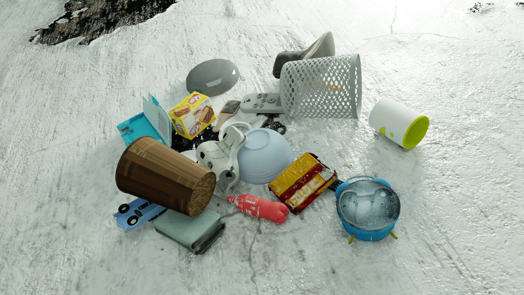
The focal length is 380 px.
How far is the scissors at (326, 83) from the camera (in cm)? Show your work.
Edge pixels: (304, 83), (343, 85)
Actual span across the view ≈ 11.0 cm
Span in pixels = √((343 - 304)² + (85 - 83)²) = 39 px
Distance = focal length · actual span / span in pixels = 380 · 11.0 / 39 = 107.2 cm
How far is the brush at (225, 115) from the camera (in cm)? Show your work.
Edge pixels: (237, 100), (213, 132)
Actual span across the view ≈ 11.3 cm
Span in pixels = √((237 - 213)² + (132 - 100)²) = 40 px
Distance = focal length · actual span / span in pixels = 380 · 11.3 / 40 = 107.3 cm
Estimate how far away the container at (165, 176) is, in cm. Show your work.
Edge pixels: (121, 156), (210, 200)
Actual span across the view ≈ 20.8 cm
Span in pixels = √((210 - 121)² + (200 - 156)²) = 99 px
Distance = focal length · actual span / span in pixels = 380 · 20.8 / 99 = 79.8 cm
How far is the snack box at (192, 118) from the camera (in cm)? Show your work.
Edge pixels: (174, 128), (210, 100)
Actual span across the view ≈ 12.7 cm
Span in pixels = √((210 - 174)² + (128 - 100)²) = 46 px
Distance = focal length · actual span / span in pixels = 380 · 12.7 / 46 = 104.9 cm
